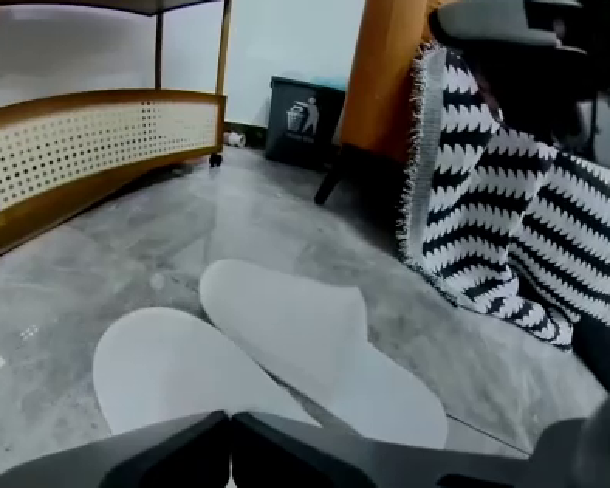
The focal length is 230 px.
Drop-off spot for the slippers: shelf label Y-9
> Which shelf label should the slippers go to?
Shelf label Y-9
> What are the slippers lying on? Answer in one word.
Floor
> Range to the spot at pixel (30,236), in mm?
The spot at pixel (30,236) appears at a camera distance of 196 millimeters.
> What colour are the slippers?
The slippers are white.
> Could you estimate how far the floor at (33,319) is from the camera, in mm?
Measured from the camera, the floor at (33,319) is 118 millimeters away.
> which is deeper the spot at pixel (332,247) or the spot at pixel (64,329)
Of the pair the spot at pixel (332,247) and the spot at pixel (64,329), the one farther out is the spot at pixel (332,247).
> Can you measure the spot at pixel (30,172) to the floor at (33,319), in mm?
The straight-line distance between the spot at pixel (30,172) and the floor at (33,319) is 214 millimeters.
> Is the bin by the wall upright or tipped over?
It is upright.
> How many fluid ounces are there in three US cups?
There are 24 US fluid ounces in three US cups.
